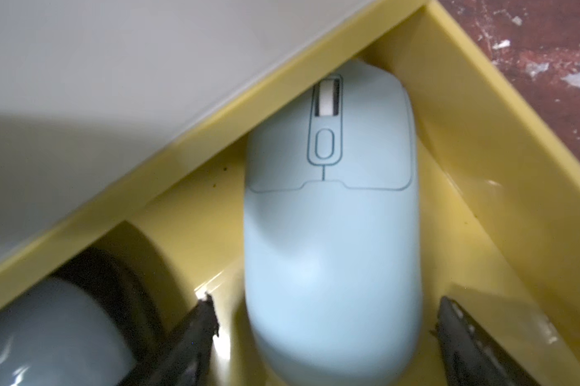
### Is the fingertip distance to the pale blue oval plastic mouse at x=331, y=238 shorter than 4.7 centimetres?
yes

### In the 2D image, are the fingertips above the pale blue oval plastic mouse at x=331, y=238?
no

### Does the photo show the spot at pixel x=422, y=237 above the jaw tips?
yes

